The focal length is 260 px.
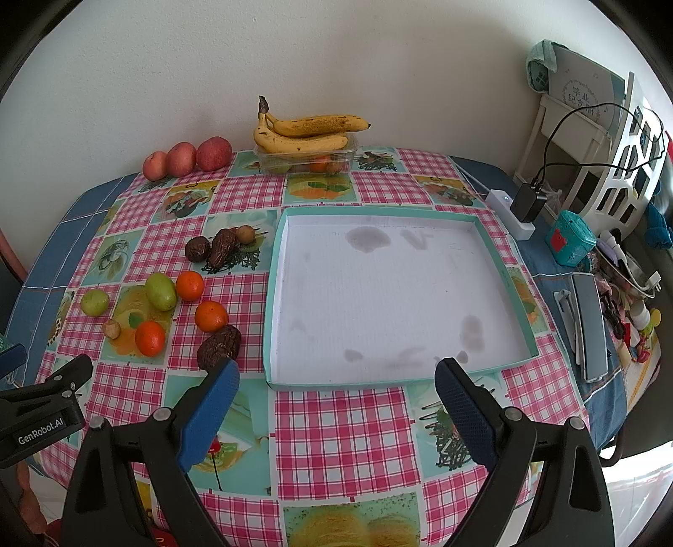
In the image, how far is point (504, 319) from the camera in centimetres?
27.9

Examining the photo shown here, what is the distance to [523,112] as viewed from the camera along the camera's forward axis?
42.8cm

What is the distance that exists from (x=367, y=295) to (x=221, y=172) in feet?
1.339

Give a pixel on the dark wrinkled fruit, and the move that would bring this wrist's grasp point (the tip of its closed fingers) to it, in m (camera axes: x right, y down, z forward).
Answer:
(219, 347), offset (-0.110, 0.019, 0.093)

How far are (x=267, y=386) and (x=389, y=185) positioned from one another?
0.376 meters

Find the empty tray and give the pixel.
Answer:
(379, 381)

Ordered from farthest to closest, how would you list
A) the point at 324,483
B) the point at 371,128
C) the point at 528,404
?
the point at 371,128
the point at 528,404
the point at 324,483

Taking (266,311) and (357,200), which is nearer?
(266,311)

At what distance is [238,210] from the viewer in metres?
0.375

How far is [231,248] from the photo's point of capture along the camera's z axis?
12.38 inches

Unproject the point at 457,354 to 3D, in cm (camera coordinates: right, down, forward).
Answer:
(13.3, 7.1, 25.3)

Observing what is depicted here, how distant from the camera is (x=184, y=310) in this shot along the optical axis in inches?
10.79

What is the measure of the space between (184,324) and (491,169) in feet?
2.476

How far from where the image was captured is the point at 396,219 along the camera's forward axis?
357mm

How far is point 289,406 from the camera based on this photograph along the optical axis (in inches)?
8.71

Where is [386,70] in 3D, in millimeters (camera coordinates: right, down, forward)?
(109, -464, 394)

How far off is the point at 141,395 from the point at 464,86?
0.807 m

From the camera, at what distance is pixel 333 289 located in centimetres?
29.6

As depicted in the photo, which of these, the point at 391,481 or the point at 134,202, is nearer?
the point at 391,481
